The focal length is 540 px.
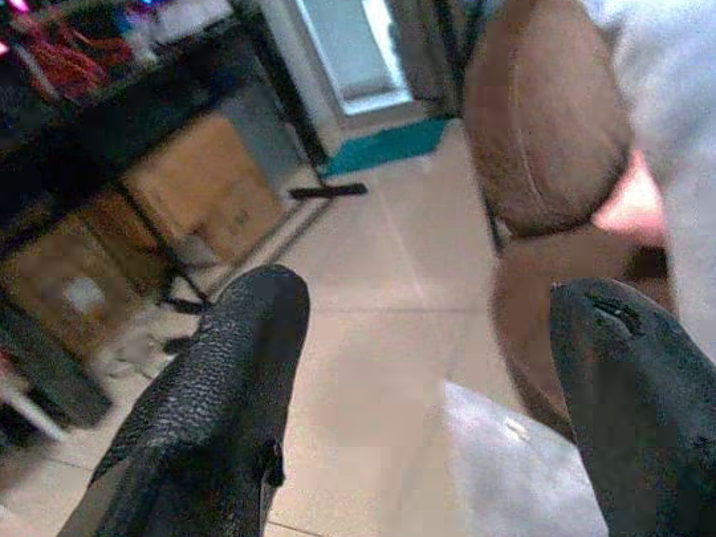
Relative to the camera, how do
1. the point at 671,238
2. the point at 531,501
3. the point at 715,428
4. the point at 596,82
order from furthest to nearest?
the point at 596,82 > the point at 531,501 > the point at 671,238 > the point at 715,428

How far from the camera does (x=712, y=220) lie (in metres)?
0.250

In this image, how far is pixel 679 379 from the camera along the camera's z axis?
6.4cm

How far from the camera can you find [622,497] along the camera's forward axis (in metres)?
0.074

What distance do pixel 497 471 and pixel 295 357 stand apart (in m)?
0.457

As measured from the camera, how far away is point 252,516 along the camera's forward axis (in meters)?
0.071

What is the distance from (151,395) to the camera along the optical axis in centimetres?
6.5

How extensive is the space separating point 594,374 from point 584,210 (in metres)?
0.677

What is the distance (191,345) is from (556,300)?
2.52 inches

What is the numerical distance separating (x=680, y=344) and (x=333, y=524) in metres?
1.001

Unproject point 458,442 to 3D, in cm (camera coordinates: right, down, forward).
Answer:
(10.2, 17.6, 54.3)

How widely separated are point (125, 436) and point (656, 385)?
0.208ft

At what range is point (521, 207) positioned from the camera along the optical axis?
2.312 ft

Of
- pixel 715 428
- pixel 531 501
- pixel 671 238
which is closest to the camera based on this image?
pixel 715 428

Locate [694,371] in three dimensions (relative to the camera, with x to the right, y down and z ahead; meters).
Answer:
(0.042, 0.013, 0.064)

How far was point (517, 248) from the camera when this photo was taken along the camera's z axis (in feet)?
2.440

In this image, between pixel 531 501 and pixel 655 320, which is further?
pixel 531 501

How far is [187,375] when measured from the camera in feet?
0.217

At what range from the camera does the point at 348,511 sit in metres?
0.971

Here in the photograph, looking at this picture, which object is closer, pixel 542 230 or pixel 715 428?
pixel 715 428

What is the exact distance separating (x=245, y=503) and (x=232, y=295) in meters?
0.031

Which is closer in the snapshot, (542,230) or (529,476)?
(529,476)

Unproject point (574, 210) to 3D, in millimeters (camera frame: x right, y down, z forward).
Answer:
(288, -77, 696)
